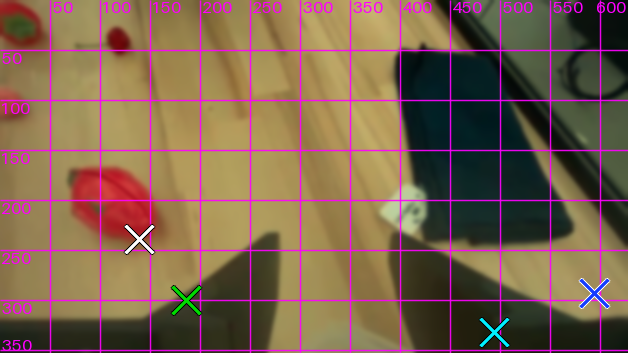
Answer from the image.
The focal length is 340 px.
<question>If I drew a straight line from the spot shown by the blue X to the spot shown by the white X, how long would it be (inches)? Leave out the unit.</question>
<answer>15.3</answer>
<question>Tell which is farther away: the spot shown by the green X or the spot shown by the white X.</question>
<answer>spot shown by the white X</answer>
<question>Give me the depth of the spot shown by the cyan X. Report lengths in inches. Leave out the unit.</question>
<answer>2.2</answer>
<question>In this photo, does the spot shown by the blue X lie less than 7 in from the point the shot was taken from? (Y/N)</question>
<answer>N.</answer>
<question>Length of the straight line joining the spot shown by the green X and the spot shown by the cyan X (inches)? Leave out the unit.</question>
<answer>2.1</answer>
